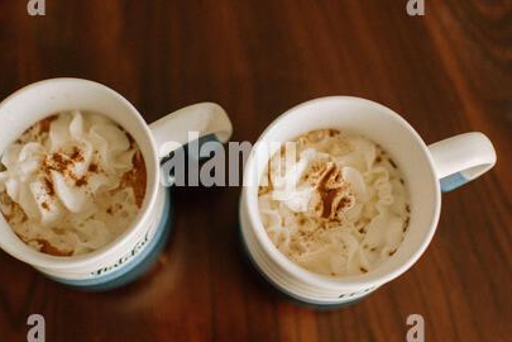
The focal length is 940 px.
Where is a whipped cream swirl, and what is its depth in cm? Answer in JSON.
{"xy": [334, 203], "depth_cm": 44.4}
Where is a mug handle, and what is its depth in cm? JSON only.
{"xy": [191, 127], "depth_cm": 44.3}
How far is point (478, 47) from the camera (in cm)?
52.4
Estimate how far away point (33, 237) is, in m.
0.44
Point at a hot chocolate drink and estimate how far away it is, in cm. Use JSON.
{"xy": [71, 184], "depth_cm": 44.5}
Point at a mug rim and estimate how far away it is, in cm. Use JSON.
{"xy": [314, 275], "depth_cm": 40.7}
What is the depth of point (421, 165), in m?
0.43
